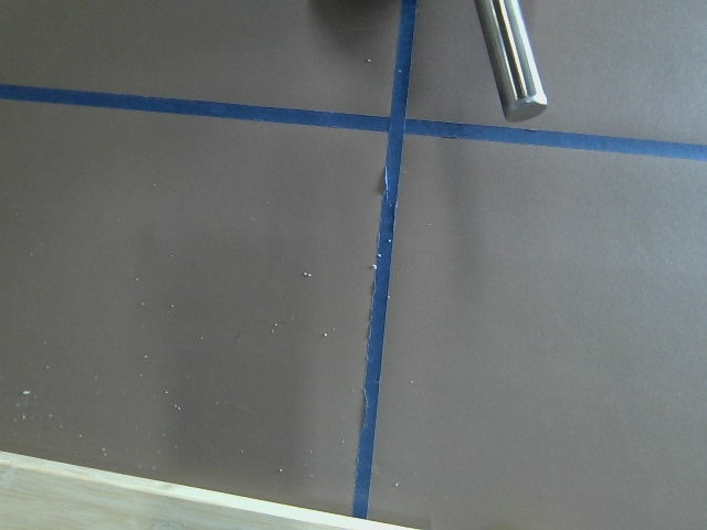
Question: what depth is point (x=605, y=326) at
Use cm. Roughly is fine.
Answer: roughly 34 cm

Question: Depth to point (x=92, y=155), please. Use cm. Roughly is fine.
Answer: roughly 34 cm

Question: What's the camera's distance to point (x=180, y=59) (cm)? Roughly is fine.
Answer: roughly 34 cm

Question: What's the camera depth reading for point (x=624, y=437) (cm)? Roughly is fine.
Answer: roughly 34 cm

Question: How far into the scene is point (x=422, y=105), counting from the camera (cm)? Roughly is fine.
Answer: roughly 34 cm

